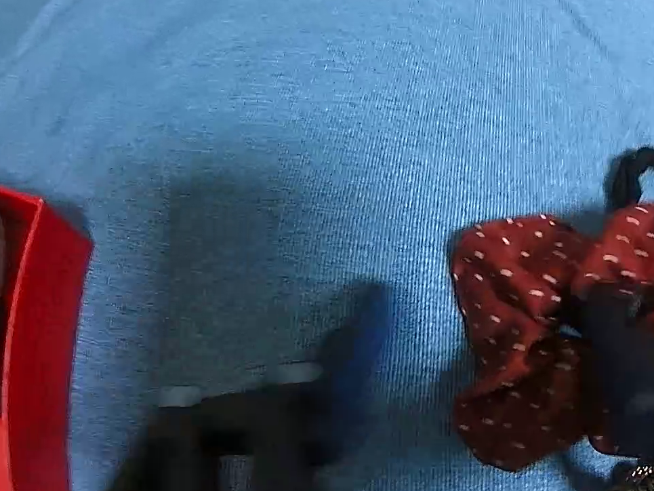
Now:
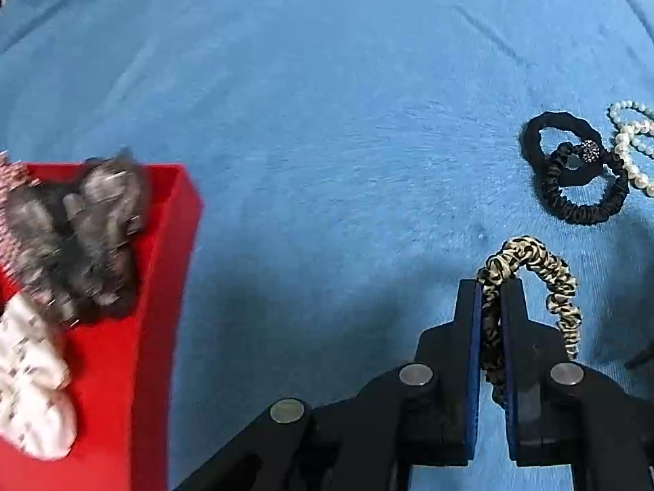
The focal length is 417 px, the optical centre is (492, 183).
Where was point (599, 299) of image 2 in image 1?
out of view
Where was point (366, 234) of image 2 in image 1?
hidden
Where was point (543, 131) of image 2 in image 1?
[643, 177]
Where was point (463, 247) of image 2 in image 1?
hidden
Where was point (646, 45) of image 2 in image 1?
out of view
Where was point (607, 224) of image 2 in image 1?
out of view
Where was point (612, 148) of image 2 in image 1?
out of view
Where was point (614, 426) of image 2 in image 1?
on the gripper
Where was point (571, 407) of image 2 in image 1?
on the gripper
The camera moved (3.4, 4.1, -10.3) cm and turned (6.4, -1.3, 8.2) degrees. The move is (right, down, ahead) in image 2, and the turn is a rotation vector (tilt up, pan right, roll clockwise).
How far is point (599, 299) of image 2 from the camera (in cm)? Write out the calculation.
In image 1: out of view, so can't triangulate
Depth ≈ 20.8 cm
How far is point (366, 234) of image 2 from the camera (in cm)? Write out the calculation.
In image 1: hidden, so can't triangulate
Depth ≈ 21.0 cm
